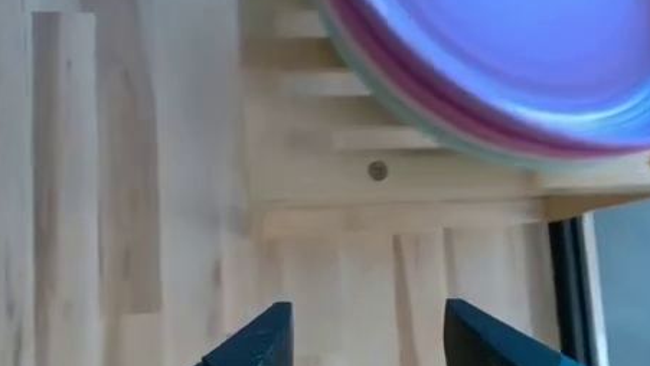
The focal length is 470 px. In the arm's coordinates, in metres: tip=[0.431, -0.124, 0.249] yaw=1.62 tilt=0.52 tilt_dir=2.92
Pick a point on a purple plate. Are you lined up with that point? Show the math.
Purple plate: pixel (608, 65)
Where the gripper would land: (290, 311)
Offset right in the image ≈ 0.107 m
Offset up in the image ≈ 0.096 m
Image right, in the arm's axes = (cos(yaw), sin(yaw)) = (cos(1.62), sin(1.62)) = (-0.049, 0.999)
Image up, in the arm's axes = (-sin(yaw), cos(yaw)) = (-0.999, -0.049)
Move = offset right * image right + offset up * image up = 0.107 * (-0.049, 0.999) + 0.096 * (-0.999, -0.049) = (-0.101, 0.102) m
New position = tip + move = (0.431, -0.124) + (-0.101, 0.102) = (0.330, -0.022) m
Length of the move = sqrt((-0.101)^2 + 0.102^2) = 0.144 m
Lined up (within 0.02 m)? 0.144 >= 0.02, so no
